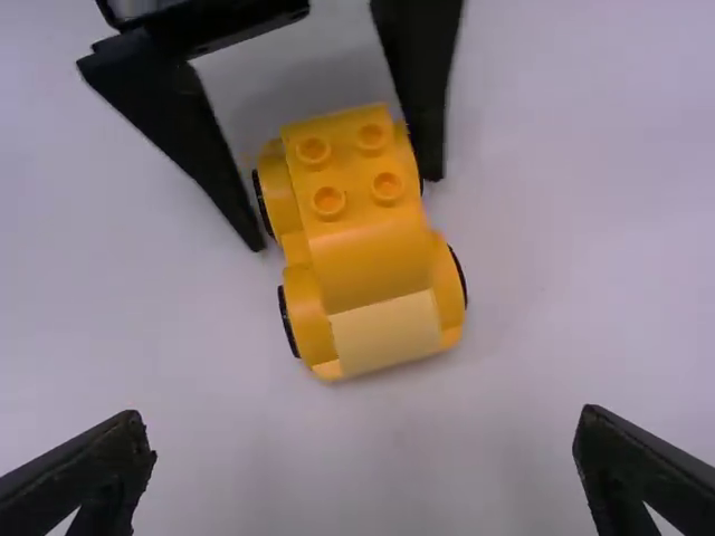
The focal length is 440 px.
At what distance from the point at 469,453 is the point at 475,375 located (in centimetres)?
2.6

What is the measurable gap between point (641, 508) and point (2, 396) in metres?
0.199

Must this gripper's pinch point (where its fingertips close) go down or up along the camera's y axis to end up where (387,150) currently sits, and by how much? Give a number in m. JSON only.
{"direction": "up", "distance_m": 0.069}

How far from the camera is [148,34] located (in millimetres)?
115

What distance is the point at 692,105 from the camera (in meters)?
0.195

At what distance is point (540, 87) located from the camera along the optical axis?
7.86 inches

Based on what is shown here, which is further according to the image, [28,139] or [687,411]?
[28,139]

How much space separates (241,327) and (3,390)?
9.0 centimetres

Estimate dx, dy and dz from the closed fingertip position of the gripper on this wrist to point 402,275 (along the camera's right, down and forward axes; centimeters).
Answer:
(1.1, -3.4, 2.7)

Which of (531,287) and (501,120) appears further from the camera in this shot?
(501,120)

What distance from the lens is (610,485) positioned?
82 millimetres

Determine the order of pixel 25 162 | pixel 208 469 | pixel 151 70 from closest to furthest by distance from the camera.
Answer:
pixel 151 70 < pixel 208 469 < pixel 25 162

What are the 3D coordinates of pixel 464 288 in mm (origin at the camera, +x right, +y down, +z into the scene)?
(35, 5, 146)

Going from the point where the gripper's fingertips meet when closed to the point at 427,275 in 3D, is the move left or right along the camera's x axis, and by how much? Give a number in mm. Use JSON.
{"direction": "right", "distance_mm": 19}

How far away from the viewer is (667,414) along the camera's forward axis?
15.1cm

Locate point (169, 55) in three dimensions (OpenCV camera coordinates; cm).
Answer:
(-5.2, -6.0, 11.9)

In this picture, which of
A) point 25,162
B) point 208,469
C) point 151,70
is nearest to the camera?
point 151,70

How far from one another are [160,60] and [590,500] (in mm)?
147

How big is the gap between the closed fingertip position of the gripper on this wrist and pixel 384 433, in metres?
0.061

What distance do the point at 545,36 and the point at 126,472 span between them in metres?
0.241

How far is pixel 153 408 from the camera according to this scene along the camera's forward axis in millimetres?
156

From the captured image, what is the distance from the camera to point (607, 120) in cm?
19.3

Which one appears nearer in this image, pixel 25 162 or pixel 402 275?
pixel 402 275

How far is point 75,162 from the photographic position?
0.192m

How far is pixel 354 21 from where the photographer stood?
21.5cm

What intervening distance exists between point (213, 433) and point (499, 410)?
0.330 feet

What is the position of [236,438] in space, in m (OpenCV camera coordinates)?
(-0.043, 0.058, 0.152)
